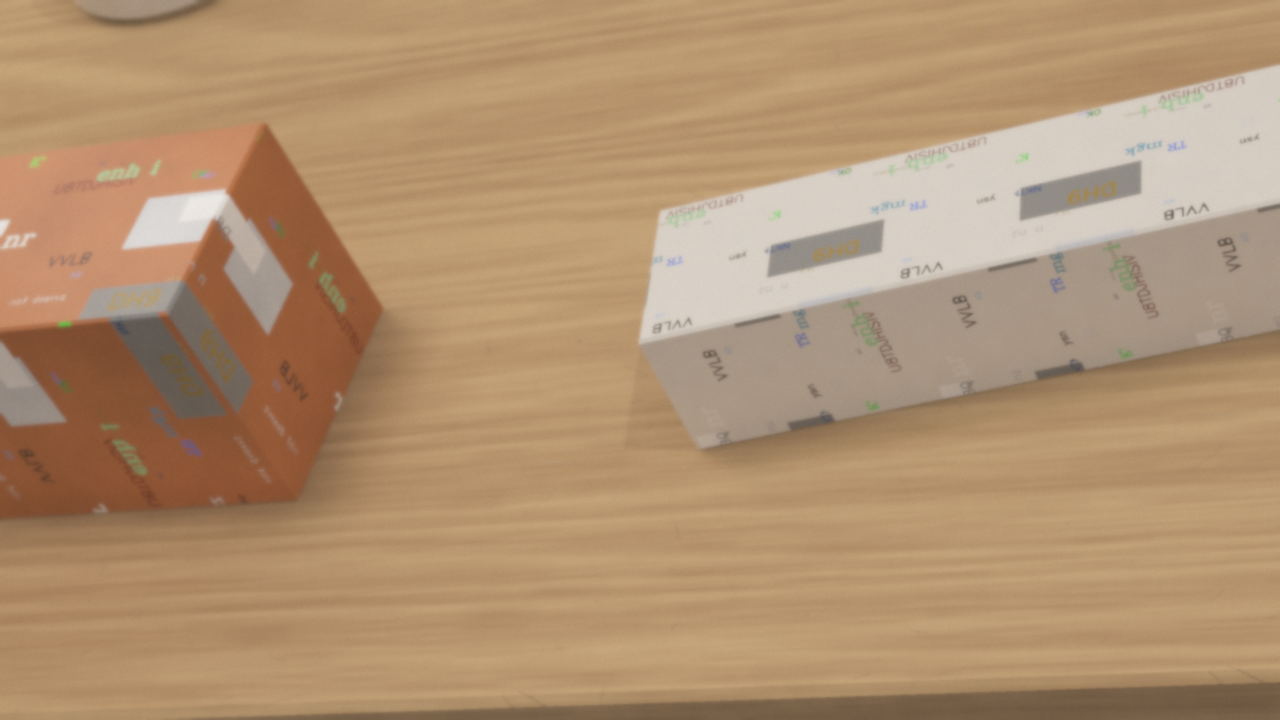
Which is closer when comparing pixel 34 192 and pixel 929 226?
pixel 929 226

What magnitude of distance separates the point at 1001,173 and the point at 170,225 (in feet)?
0.688

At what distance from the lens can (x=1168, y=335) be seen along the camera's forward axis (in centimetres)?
70.0

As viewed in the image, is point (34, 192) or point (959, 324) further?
point (34, 192)

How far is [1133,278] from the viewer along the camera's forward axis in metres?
0.689

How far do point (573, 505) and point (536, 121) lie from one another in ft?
0.515

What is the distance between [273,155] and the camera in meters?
0.793

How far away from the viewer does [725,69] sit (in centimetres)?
85.0

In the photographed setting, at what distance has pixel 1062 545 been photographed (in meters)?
0.677

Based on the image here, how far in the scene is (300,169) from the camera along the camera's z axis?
0.898 m

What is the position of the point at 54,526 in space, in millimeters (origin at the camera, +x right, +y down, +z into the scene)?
(-155, 44, 826)

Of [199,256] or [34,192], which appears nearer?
[199,256]

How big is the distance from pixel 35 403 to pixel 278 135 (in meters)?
0.153

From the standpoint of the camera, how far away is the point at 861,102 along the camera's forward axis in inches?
32.09

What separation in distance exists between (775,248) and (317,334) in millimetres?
142

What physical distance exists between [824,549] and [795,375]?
0.143ft

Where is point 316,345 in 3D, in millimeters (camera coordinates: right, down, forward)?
(-84, -4, 804)

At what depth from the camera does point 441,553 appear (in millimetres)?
756

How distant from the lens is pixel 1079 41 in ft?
2.614

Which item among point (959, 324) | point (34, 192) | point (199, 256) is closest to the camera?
point (959, 324)

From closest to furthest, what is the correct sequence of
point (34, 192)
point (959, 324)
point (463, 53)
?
point (959, 324) < point (34, 192) < point (463, 53)

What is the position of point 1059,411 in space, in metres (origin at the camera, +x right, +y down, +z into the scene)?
(0.095, 0.012, 0.706)

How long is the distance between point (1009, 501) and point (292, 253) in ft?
0.688
